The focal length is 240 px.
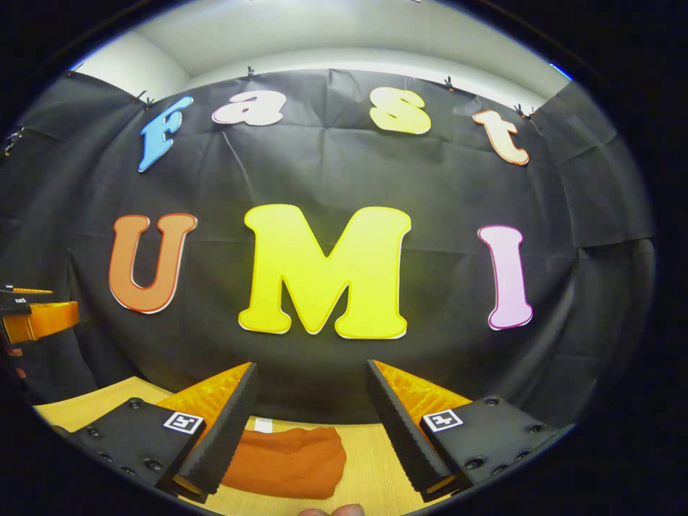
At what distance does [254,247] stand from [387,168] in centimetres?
40.1

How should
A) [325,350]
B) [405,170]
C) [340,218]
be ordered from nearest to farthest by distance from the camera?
[325,350] < [340,218] < [405,170]

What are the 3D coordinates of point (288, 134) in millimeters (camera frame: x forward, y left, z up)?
(551, 144, 401)

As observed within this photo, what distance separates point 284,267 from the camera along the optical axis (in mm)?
455

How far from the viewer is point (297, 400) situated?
0.442 metres

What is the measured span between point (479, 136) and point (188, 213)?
987 millimetres

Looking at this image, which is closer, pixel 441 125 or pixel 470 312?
pixel 470 312

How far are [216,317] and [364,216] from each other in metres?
0.416

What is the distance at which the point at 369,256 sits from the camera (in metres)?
0.468

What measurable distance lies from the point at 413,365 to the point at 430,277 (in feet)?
0.745

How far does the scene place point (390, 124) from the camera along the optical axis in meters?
0.600

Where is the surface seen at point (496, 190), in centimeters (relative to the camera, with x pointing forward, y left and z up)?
(57.2, -48.2, 23.4)

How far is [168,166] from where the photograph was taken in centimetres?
48.5

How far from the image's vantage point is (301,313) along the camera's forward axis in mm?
441

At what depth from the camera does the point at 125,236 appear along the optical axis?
43.1 cm

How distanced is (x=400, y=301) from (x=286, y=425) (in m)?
0.497

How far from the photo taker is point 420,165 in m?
0.569

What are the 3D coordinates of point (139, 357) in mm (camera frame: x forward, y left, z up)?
(412, 595, -343)

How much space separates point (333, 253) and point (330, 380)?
1.038ft

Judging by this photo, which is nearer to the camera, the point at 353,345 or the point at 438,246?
the point at 353,345

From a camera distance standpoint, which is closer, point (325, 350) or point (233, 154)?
point (325, 350)

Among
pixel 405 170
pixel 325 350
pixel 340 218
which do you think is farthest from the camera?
pixel 405 170

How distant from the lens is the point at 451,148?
0.603 metres
